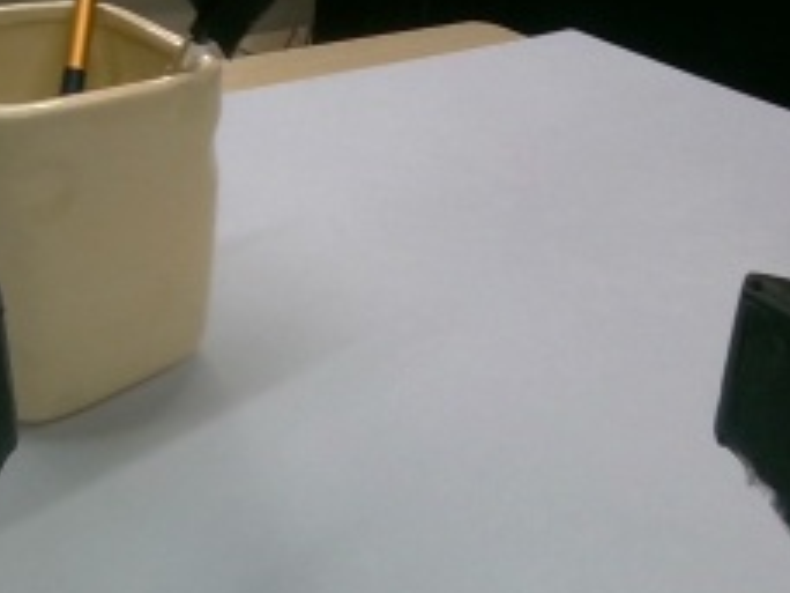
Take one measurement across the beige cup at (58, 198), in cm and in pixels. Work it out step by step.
Real size ≈ 13.3 cm
Edge pixels: (39, 6), (79, 406)
Apparent size = √((79 - 39)² + (406 - 6)²) = 402 px
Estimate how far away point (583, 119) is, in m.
0.511
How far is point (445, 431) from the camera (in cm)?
25.9
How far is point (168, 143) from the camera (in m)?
0.212
